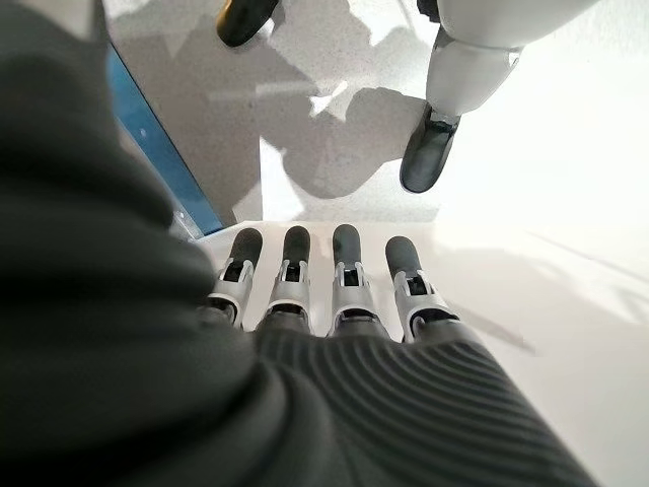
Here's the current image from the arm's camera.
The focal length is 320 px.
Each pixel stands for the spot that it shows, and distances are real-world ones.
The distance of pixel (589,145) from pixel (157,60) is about 26.5 inches.
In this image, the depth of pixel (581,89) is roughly 18.5 inches.
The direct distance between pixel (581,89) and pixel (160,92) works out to 25.1 inches.
